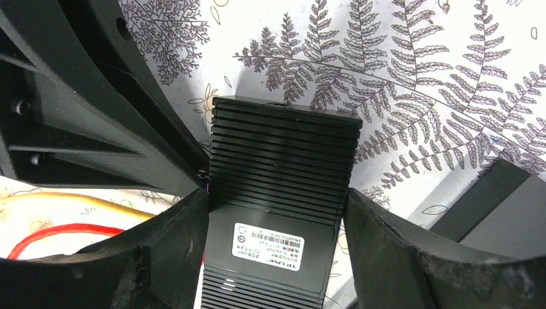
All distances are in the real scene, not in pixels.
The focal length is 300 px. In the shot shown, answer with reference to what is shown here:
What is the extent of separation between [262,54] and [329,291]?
5.55 inches

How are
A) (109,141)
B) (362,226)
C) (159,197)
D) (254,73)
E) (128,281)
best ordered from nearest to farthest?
(128,281) < (362,226) < (109,141) < (254,73) < (159,197)

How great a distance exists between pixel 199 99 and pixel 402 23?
108 mm

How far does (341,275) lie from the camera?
17.2 cm

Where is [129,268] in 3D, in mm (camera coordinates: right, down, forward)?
(-33, 26, 67)

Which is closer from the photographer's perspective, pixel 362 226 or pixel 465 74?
pixel 362 226

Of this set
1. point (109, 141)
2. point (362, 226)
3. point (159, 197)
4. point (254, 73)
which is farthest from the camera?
point (159, 197)

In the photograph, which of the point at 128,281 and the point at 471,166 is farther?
the point at 471,166

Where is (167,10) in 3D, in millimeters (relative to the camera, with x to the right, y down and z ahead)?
(-55, -75, 156)

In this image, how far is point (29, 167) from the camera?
13.2 cm

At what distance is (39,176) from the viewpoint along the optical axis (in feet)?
0.439

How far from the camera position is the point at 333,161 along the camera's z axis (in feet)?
0.426

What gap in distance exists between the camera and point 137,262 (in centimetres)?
7.1

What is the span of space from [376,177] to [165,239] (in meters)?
0.108

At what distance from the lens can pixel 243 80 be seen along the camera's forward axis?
6.16 inches

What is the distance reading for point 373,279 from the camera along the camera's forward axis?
0.097m

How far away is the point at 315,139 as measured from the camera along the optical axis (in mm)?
129

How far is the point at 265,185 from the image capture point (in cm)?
13.8

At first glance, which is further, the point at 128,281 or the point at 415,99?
the point at 415,99

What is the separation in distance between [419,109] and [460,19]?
4.1 cm

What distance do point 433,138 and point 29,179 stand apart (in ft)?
0.613

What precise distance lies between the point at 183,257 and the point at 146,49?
118 millimetres

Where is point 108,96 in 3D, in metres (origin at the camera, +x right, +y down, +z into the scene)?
(-0.062, -0.022, 0.113)
